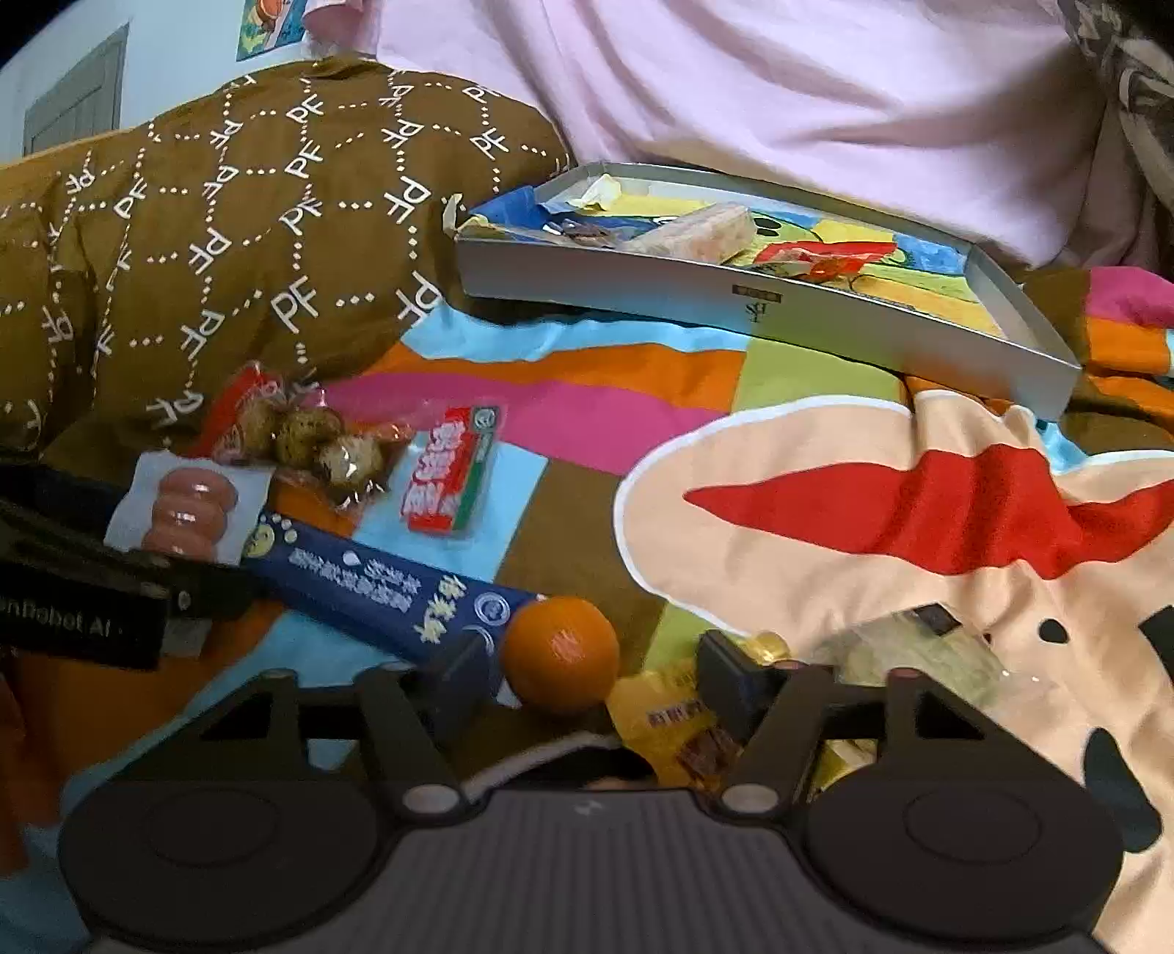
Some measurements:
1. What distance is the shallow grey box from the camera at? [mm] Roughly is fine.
196 mm
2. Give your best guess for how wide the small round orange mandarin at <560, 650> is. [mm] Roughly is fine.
34 mm
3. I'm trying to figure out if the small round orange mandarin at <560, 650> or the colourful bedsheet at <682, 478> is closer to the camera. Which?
The small round orange mandarin
